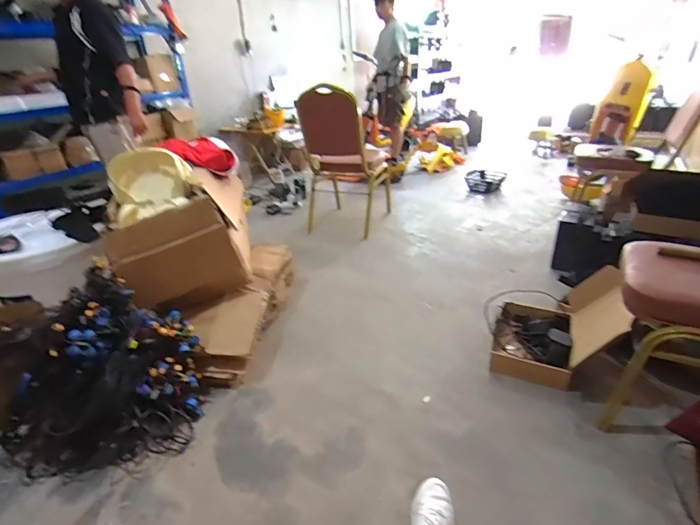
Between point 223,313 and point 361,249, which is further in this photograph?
point 361,249

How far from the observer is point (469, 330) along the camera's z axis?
166.4 centimetres

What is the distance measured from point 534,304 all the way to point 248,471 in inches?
48.08

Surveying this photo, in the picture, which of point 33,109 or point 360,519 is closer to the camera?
point 360,519

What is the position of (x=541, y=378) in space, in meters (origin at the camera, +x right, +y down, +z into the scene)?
(0.643, 0.388, 1.361)

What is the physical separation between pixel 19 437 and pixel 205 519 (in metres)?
0.68

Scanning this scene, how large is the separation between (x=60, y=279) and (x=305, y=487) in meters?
1.06

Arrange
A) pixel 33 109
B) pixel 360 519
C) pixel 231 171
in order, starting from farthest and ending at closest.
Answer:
1. pixel 33 109
2. pixel 231 171
3. pixel 360 519

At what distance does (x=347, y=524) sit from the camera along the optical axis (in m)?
0.99

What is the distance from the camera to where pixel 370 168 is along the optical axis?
2.41m

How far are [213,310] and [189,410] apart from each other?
1.174 ft

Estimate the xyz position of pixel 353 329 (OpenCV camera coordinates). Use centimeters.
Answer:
(1.5, 29.3, 176.8)

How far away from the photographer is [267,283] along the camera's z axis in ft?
5.50

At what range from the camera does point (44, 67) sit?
2.20 metres

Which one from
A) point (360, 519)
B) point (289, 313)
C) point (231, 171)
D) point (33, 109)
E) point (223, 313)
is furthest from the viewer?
point (33, 109)

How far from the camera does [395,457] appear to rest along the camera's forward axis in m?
1.16

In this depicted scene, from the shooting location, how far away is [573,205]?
1924 millimetres

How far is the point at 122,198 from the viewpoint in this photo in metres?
1.38

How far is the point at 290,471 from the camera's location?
1.13 meters

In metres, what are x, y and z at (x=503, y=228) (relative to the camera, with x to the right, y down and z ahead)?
(0.907, -0.202, 2.397)

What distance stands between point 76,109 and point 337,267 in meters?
1.65

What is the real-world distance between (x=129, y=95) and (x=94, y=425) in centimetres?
153.9

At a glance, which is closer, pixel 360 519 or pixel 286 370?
pixel 360 519
